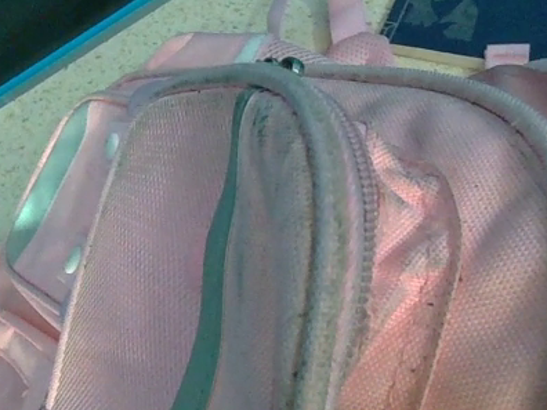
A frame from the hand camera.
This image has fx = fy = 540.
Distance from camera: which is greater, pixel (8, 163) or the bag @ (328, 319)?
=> pixel (8, 163)
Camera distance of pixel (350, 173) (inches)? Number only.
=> 3.3
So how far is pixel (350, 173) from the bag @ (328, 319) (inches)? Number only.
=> 0.9
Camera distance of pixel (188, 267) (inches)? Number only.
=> 5.5
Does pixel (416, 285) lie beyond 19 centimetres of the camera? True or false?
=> false
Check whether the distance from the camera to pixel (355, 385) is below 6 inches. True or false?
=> true
